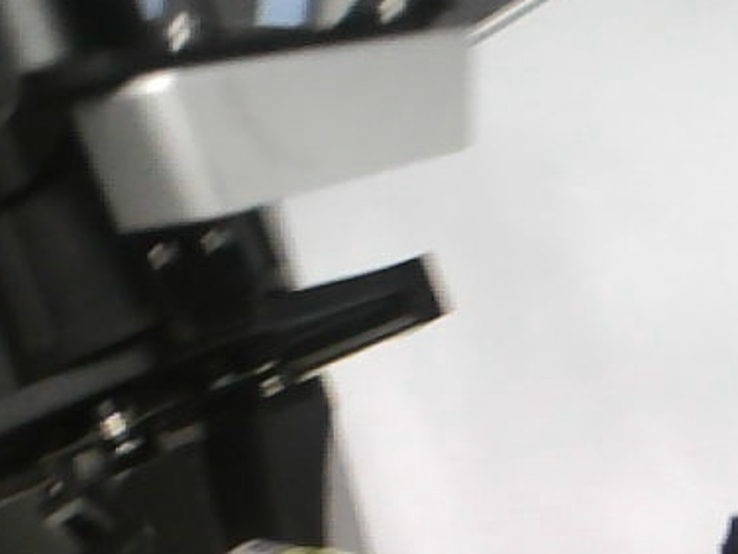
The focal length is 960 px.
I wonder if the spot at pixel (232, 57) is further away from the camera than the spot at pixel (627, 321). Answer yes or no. No.
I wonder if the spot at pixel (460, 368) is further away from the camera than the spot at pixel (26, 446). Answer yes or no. Yes.
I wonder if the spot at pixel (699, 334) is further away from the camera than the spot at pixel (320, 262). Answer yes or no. No.
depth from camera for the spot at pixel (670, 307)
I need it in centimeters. 43.0
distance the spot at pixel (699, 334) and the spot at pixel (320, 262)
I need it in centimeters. 24.4
